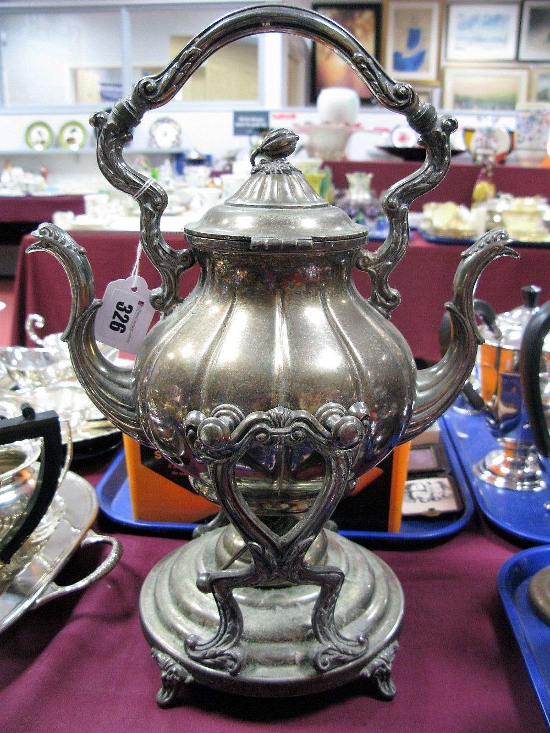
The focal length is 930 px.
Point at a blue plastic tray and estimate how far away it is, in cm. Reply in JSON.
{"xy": [407, 534], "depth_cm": 70.9}
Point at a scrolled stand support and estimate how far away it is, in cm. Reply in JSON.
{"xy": [278, 567], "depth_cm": 50.5}
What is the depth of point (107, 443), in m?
0.846
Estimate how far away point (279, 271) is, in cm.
52.6
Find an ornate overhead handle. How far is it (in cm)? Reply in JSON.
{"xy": [196, 58], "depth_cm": 52.6}
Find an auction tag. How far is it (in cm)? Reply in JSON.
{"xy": [124, 314], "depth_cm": 62.8}
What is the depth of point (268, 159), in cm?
55.8
